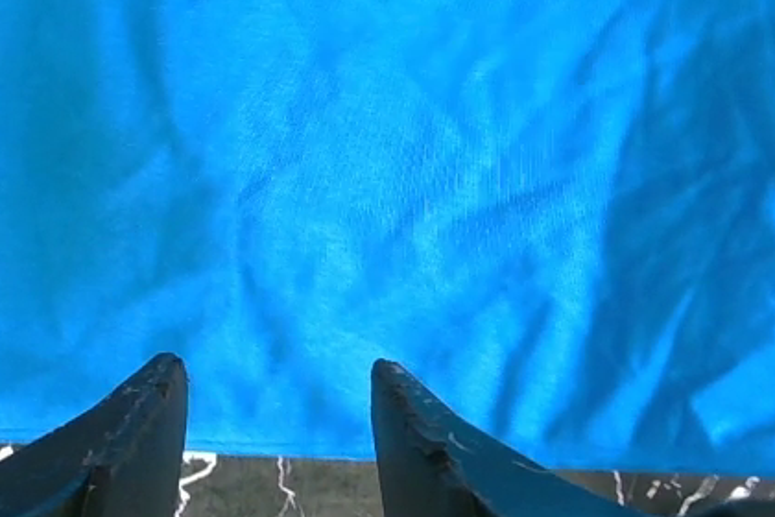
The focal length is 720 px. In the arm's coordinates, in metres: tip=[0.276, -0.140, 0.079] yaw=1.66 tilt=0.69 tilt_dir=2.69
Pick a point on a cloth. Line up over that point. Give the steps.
Cloth: pixel (504, 115)
Going straight down, the gripper lands at: (195, 287)
Gap right in the picture ≈ 0.105 m
Gap up in the picture ≈ 0.047 m
Picture right, in the arm's axes = (cos(yaw), sin(yaw)) = (cos(1.66), sin(1.66)) = (-0.089, 0.996)
Picture up, in the arm's axes = (-sin(yaw), cos(yaw)) = (-0.996, -0.089)
Move = gap right × picture right + gap up × picture up = 0.105 × (-0.089, 0.996) + 0.047 × (-0.996, -0.089) = (-0.056, 0.100) m
New position = tip + move = (0.276, -0.140) + (-0.056, 0.100) = (0.220, -0.040) m
Length of the move = √((-0.056)² + 0.100²) = 0.115 m
Lined up before moving (within 0.02 m)? 0.115 ≥ 0.02, so no
